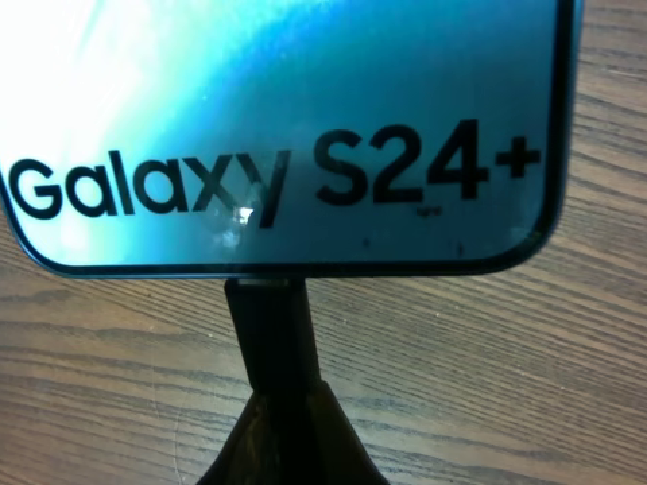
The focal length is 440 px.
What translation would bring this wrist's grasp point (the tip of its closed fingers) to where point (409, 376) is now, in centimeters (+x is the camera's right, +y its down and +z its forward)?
(4.5, 2.9, 11.5)

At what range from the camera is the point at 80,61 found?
53 mm

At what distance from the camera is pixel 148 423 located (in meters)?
0.23

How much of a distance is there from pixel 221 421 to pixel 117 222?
0.20m

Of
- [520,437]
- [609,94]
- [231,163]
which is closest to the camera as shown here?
[231,163]

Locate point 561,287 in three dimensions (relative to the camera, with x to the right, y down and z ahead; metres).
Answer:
(0.104, 0.020, 0.195)

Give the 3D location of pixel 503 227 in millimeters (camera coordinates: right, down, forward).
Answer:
(21, -2, 53)

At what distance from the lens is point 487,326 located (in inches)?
7.95

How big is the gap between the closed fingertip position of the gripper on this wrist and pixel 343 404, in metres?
0.13

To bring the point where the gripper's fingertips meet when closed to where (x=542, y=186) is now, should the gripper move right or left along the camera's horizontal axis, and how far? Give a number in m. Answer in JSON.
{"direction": "right", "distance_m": 0.029}

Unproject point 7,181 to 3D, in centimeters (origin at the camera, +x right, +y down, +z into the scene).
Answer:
(-4.5, -0.9, 6.0)

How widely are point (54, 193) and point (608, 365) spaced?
221 millimetres

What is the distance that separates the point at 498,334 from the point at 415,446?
0.222 ft

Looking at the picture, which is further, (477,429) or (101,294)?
(101,294)

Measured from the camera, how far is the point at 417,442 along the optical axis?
21.3cm

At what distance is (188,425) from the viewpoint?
230mm

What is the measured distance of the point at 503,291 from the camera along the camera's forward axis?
0.654ft

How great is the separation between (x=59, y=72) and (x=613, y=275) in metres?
0.21

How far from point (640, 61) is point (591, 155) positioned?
0.04 m

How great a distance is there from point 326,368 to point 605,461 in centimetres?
13.2

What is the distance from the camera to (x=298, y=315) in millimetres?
67

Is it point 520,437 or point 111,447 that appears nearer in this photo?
point 520,437

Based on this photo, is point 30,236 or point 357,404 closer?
point 30,236

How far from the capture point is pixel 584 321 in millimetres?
196

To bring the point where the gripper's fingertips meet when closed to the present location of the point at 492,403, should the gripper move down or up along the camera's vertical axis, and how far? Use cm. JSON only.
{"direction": "down", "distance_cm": 4.0}

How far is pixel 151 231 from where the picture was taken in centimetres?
5.9

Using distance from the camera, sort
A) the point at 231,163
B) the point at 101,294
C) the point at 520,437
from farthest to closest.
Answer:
the point at 101,294
the point at 520,437
the point at 231,163
